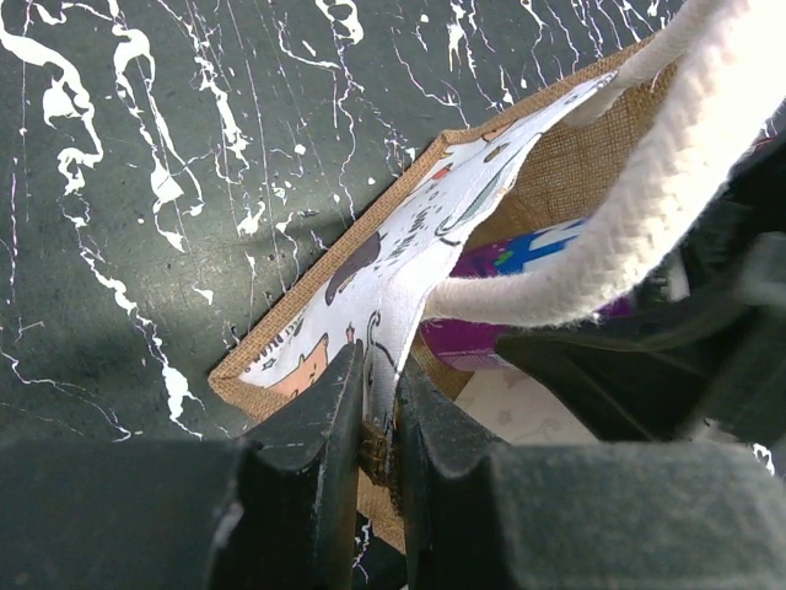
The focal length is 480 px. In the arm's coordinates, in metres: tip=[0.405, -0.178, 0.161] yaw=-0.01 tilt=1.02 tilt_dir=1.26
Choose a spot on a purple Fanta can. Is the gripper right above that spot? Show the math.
Purple Fanta can: at (462, 344)
Going straight down, the gripper lands at: (314, 352)
Error right in the picture ~ 0.087 m
Error up in the picture ~ 0.004 m
Picture right, in the arm's axes = (cos(yaw), sin(yaw)) = (cos(-0.01), sin(-0.01)) = (1.000, -0.010)
Picture up, in the arm's axes = (-sin(yaw), cos(yaw)) = (0.010, 1.000)
Move = error right * picture right + error up * picture up = 0.087 * (1.000, -0.010) + 0.004 * (0.010, 1.000) = (0.087, 0.003) m
New position = tip + move = (0.405, -0.178) + (0.087, 0.003) = (0.492, -0.175) m
Length of the move = sqrt(0.087**2 + 0.003**2) = 0.087 m
Lined up (within 0.02 m)? 0.087 >= 0.02, so no
